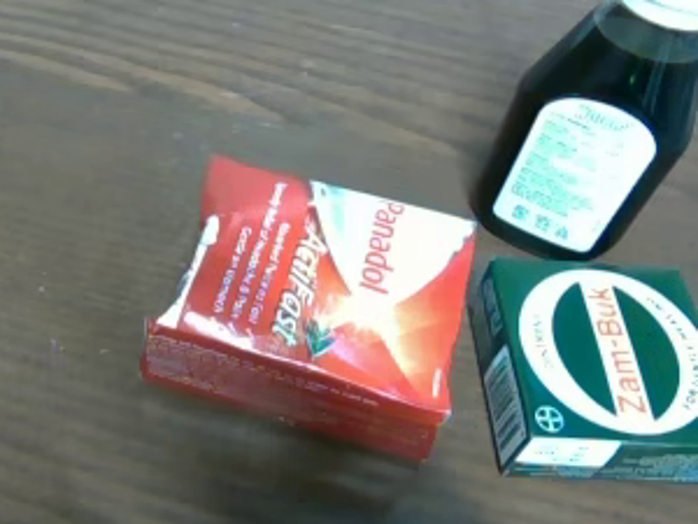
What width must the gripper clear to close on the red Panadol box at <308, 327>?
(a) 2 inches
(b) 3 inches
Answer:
(b)
